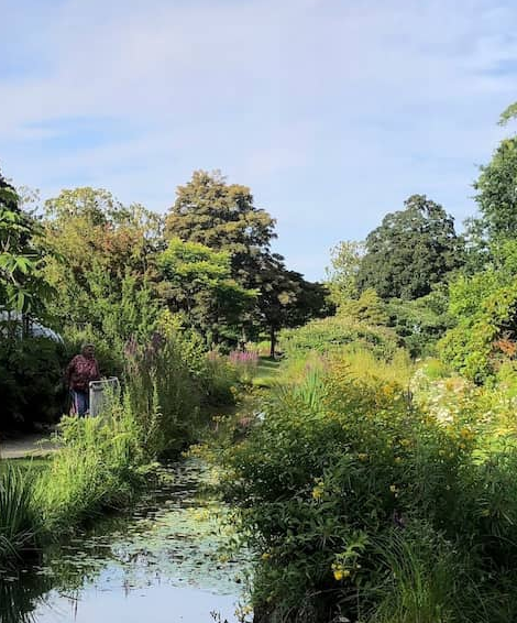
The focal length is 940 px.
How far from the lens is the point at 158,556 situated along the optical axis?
7.83m

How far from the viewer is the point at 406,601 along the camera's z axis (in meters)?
5.21

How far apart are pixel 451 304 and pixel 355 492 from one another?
39.5ft

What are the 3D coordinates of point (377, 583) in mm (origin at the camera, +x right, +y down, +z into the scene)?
(683, 1564, 5387)

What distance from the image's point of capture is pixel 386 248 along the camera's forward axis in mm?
50054

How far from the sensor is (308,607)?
5.59 metres

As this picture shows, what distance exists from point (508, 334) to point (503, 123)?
24829 millimetres

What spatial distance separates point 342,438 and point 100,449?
208 inches

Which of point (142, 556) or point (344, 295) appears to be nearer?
point (142, 556)

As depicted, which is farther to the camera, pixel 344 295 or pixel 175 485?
pixel 344 295

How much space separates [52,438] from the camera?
1112 centimetres

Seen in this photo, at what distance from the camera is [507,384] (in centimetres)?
1161

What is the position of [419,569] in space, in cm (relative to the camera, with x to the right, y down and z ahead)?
(89, 142, 520)

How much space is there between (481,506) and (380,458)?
2.23ft

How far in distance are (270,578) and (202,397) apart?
38.6 feet

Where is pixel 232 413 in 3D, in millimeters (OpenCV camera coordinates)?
(-477, 1863, 17121)

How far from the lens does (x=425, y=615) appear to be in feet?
17.1

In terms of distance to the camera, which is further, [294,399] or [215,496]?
[215,496]

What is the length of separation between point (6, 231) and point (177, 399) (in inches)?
146

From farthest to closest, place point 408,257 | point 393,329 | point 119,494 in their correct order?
point 408,257, point 393,329, point 119,494

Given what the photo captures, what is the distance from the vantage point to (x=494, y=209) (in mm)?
34151

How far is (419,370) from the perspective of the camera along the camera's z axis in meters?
17.9

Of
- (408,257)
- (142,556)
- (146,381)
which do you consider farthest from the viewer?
(408,257)
